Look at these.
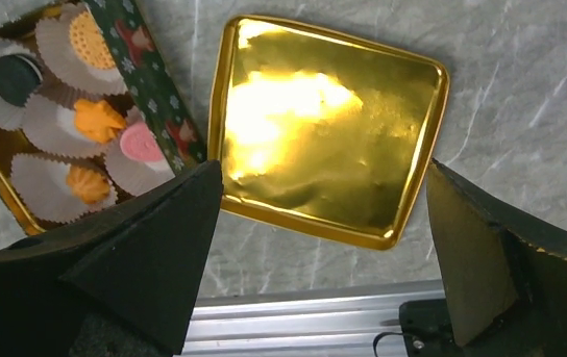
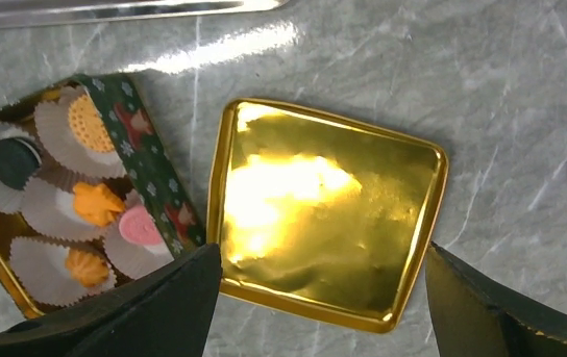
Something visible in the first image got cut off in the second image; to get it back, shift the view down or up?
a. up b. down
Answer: b.
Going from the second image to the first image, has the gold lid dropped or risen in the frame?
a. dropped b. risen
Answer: b.
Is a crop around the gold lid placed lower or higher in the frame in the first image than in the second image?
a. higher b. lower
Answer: a.
